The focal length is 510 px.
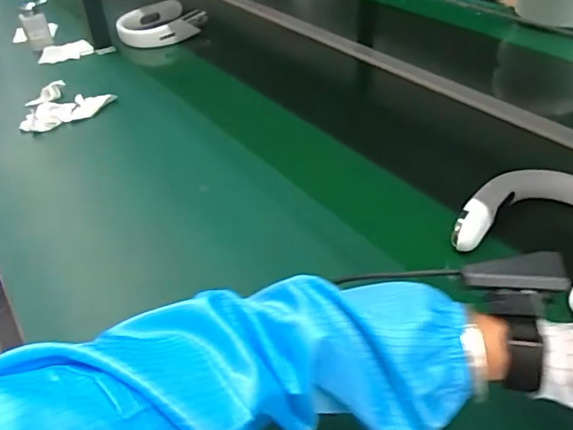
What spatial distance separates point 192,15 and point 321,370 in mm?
1113

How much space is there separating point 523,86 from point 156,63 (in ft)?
3.251

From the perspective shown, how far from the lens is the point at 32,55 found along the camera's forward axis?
1.235 m

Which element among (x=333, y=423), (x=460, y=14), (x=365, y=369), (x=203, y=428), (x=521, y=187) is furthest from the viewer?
(x=460, y=14)

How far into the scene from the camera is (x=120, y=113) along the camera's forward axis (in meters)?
0.980

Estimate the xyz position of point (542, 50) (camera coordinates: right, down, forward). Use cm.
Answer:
(64.0, -41.3, 127.1)

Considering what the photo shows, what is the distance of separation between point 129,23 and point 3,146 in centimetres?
54.2

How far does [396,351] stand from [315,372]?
58 millimetres

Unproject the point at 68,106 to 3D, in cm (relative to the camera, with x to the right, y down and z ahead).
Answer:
(-41.5, -20.7, 95.3)

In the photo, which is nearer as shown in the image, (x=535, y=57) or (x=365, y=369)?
(x=365, y=369)

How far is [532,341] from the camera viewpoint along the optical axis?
1.205 feet

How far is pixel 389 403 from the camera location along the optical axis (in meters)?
0.368

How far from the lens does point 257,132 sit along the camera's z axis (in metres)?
0.988

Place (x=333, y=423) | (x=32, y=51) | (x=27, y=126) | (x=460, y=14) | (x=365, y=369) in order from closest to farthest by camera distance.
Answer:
1. (x=365, y=369)
2. (x=333, y=423)
3. (x=27, y=126)
4. (x=32, y=51)
5. (x=460, y=14)

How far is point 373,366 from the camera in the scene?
361mm

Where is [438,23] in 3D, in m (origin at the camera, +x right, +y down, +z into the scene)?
(0.445, -0.561, 1.473)

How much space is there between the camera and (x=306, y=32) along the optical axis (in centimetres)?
124.5

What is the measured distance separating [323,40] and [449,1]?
1.486 feet

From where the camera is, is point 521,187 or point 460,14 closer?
point 521,187

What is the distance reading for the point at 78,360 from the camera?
0.294 metres

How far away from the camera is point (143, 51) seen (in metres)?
1.237

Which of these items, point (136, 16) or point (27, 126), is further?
point (136, 16)

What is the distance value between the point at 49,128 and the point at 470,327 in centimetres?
81.2
